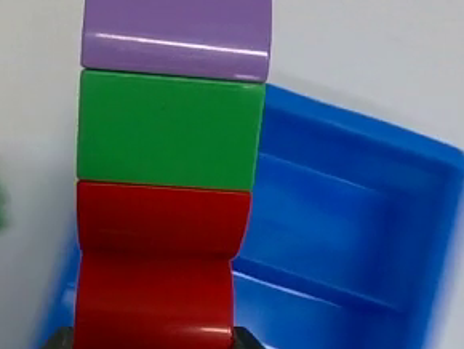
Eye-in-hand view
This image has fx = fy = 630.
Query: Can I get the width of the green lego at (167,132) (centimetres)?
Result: 1.9
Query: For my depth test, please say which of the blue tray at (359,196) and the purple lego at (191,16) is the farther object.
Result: blue tray
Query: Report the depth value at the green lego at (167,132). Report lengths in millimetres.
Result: 111
